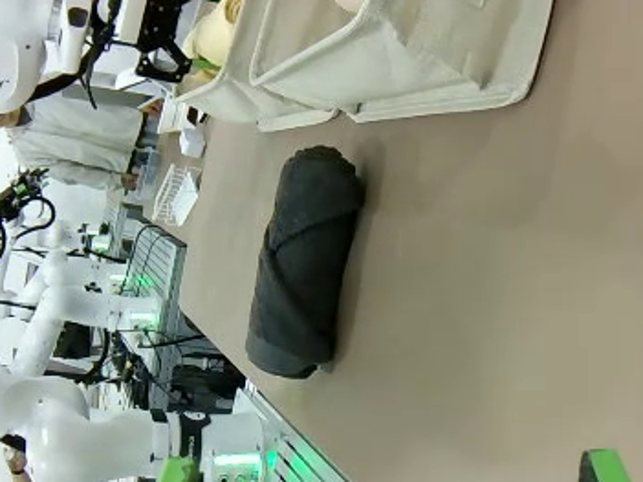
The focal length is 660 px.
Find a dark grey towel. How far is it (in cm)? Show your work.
Pixel: (321, 191)
Edges: (283, 376), (327, 148)
Size in the image = √((327 - 283)² + (376 - 148)²) = 232 px
Physical size ≈ 21.0 cm
Depth = focal length × physical size / size in the image = 660 × 21.0 / 232 = 59.7 cm
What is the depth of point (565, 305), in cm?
38.1
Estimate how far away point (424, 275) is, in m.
0.509
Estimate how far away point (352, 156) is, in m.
0.649
